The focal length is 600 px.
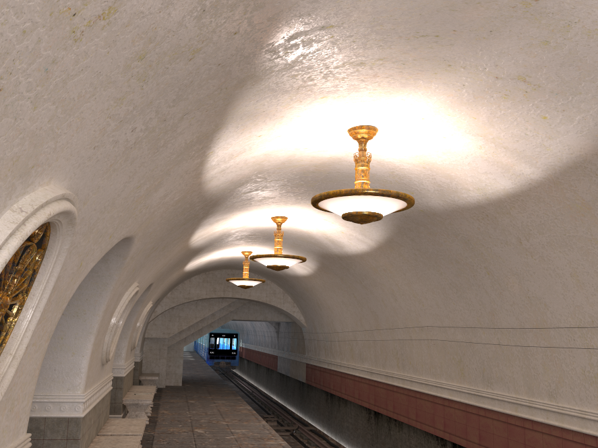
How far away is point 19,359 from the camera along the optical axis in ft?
10.3

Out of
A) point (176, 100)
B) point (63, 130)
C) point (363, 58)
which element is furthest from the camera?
point (363, 58)

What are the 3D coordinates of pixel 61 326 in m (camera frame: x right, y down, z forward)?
(-2.71, 1.17, 6.73)

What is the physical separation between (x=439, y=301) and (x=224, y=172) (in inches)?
197

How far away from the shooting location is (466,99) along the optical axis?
508 cm

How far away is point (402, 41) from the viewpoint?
4.14 metres

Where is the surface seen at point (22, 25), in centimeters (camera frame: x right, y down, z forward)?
(-77, -55, 165)

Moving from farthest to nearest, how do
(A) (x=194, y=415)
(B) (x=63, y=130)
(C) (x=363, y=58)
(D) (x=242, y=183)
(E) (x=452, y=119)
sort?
(A) (x=194, y=415), (D) (x=242, y=183), (E) (x=452, y=119), (C) (x=363, y=58), (B) (x=63, y=130)

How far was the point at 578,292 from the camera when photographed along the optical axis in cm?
656

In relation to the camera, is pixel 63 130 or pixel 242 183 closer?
pixel 63 130

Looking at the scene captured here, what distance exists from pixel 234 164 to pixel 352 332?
32.3 ft

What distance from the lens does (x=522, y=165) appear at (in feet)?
19.1

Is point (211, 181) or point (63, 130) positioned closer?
point (63, 130)

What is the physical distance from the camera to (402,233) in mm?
9207

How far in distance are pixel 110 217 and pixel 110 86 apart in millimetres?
1930

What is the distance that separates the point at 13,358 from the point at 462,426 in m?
8.07

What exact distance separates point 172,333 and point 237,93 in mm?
17006

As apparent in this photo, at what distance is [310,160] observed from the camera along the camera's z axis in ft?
23.0

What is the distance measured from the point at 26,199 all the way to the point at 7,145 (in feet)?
1.60

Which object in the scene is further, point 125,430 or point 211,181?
point 125,430

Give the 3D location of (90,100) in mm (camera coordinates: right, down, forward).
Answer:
(-860, -511, 2442)

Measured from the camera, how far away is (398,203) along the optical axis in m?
5.67

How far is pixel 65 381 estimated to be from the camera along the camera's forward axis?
22.1 feet
